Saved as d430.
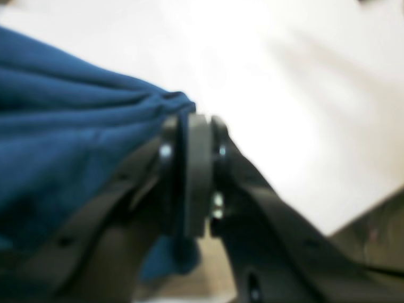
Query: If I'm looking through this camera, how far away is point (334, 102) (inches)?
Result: 10.7 inches
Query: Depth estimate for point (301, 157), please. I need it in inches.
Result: 9.6 inches
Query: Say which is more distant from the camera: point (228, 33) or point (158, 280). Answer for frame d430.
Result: point (228, 33)
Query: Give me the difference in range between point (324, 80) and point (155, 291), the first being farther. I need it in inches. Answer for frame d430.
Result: 3.6 inches
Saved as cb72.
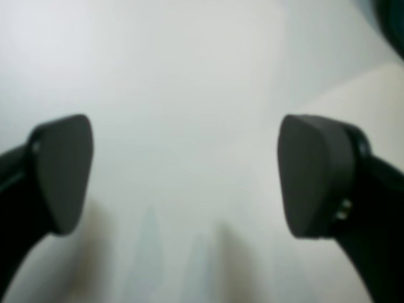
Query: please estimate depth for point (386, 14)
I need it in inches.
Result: 10.7 inches
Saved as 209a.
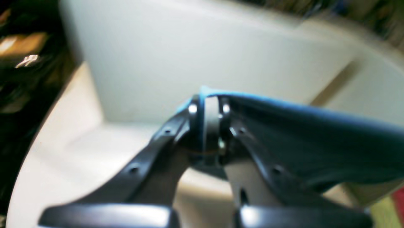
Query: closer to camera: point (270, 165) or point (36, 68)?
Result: point (270, 165)
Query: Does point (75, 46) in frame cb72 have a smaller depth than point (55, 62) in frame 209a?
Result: yes
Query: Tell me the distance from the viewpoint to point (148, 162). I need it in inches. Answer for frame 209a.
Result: 2.6 inches
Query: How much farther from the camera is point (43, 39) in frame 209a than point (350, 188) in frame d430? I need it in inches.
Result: 6.0 inches
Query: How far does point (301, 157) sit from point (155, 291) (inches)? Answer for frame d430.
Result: 6.0 inches
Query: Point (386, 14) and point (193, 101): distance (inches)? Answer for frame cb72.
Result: 8.5 inches
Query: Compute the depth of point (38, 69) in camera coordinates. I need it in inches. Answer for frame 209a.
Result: 16.1 inches
